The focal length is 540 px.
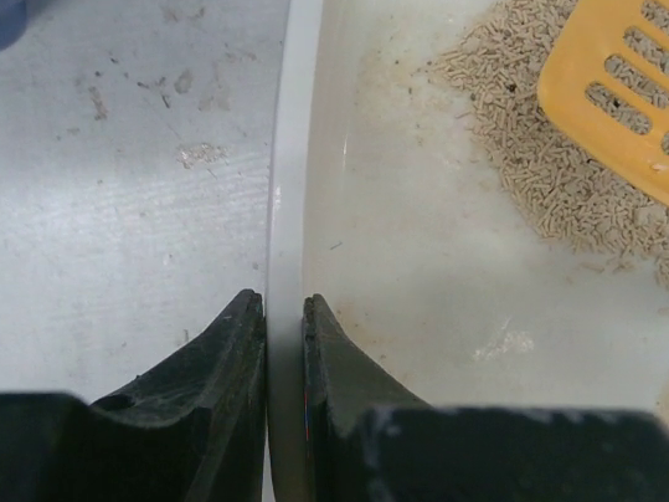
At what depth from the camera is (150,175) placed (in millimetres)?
229

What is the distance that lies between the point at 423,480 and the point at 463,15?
221 millimetres

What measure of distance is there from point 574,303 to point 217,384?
19.5 cm

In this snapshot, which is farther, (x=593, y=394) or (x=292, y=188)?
(x=593, y=394)

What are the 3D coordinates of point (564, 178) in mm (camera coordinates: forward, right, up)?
(231, 96, 31)

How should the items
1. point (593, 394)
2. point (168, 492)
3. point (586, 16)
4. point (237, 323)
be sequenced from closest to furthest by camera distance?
point (168, 492)
point (237, 323)
point (586, 16)
point (593, 394)

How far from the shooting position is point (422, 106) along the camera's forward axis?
226mm

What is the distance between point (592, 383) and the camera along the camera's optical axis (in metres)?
0.240

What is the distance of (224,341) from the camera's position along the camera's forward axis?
104 millimetres

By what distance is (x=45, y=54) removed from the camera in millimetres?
226

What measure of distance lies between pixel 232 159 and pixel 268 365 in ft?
0.441

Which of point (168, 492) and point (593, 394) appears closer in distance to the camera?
point (168, 492)

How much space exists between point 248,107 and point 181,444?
200 mm

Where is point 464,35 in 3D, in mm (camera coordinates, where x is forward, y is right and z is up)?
(220, 53, 88)

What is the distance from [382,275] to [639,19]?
13.2cm

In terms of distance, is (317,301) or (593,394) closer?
(317,301)

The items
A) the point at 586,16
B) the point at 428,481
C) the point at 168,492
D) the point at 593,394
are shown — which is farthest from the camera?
the point at 593,394

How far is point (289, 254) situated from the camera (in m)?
0.130

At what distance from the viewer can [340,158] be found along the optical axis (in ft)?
0.705

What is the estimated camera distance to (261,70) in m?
0.235

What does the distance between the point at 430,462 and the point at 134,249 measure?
0.217m

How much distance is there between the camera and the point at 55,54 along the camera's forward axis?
0.227 m

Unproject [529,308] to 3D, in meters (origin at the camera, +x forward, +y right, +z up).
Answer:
(0.235, 0.083, -0.025)
